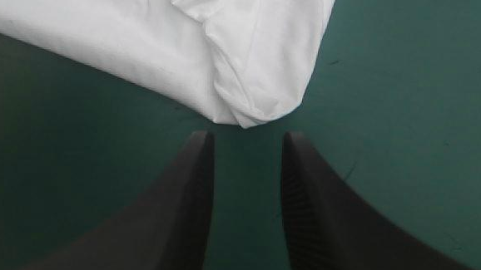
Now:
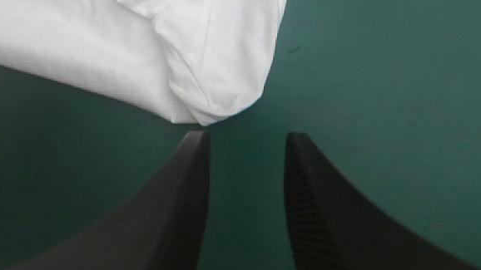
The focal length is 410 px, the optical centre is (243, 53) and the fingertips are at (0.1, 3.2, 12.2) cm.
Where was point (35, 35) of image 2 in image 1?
[94, 29]
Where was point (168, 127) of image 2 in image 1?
[208, 126]
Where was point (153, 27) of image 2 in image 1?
[203, 30]
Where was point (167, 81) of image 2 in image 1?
[213, 82]
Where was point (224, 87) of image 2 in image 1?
[265, 93]
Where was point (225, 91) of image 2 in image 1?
[266, 96]
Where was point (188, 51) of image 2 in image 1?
[234, 55]
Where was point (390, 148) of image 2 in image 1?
[421, 166]
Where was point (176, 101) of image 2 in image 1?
[219, 102]
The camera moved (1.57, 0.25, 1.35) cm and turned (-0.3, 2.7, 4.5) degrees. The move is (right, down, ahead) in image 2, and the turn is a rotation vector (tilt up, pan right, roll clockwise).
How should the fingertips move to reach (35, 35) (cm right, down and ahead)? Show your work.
Match in image 1: (94, 29)
Lens distortion: small
Corrected for the turn = (94, 29) rotated by (0.3, -2.7, -4.5) degrees = (70, 39)
Parallax in x = 70 − 35 = 35 px
Pixels from centre = 70 − 243 = -173 px
Depth = (focal length × move right − pixels from centre × move ahead) / parallax = (410 × 1.57 − (-173) × 1.35) / 35 = (643.7 − (-233.55)) / 35 = 877.25 / 35 = 25.1 cm
Right of the camera = (x − centre x) × depth / focal length = (35 − 243) × 25.1 / 410 = -12.7 cm
Down from the camera = (y − centre y) × depth / focal length = (35 − 53) × 25.1 / 410 = -1.1 cm
Offset = (right, down, depth) − fingertips = (-12.7, -1.1, 25.1) − (0.1, 3.2, 12.2) = (-12.8, -4.3, 12.9) cm
Between the fingers? no
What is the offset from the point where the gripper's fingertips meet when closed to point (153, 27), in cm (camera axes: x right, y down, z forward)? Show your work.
Match in image 1: (203, 30)
Lens distortion: small
Corrected for the turn = (203, 30) rotated by (0.3, -2.7, -4.5) degrees = (182, 32)
Parallax in x = 182 − 153 = 29 px
Pixels from centre = 182 − 243 = -61 px
Depth = (focal length × move right − pixels from centre × move ahead) / parallax = (410 × 1.57 − (-61) × 1.35) / 29 = (643.7 − (-82.35)) / 29 = 726.05 / 29 = 25.0 cm
Right of the camera = (x − centre x) × depth / focal length = (153 − 243) × 25.0 / 410 = -5.5 cm
Down from the camera = (y − centre y) × depth / focal length = (27 − 53) × 25.0 / 410 = -1.6 cm
Offset = (right, down, depth) − fingertips = (-5.5, -1.6, 25.0) − (0.1, 3.2, 12.2) = (-5.6, -4.8, 12.8) cm
Between the fingers? no
